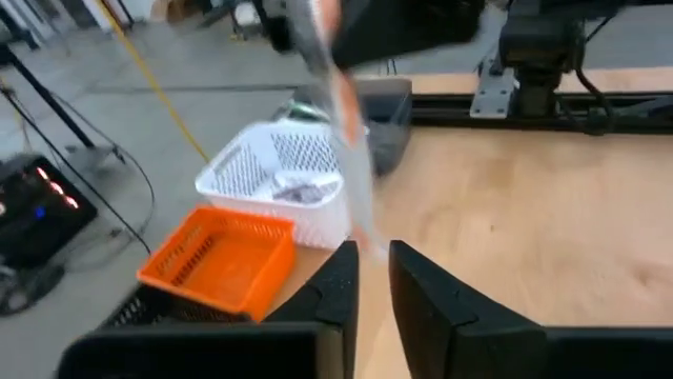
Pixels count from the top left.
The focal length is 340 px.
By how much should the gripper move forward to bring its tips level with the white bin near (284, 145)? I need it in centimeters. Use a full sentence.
The axial distance from the jaws to the white bin near (284, 145) is 40.2 centimeters.
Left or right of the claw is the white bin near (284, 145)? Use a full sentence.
To center on the white bin near (284, 145), the arm must translate left.
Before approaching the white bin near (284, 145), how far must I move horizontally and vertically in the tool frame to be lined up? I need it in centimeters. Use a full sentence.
In the gripper frame, pointing the fingers straight at the white bin near (284, 145) calls for a shift of 9.3 centimeters to the left and 5.1 centimeters down.
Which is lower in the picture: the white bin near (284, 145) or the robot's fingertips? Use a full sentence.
In the picture, the robot's fingertips appear lower than the white bin near (284, 145).
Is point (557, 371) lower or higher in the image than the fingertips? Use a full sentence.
In the image, point (557, 371) appears lower than the fingertips.
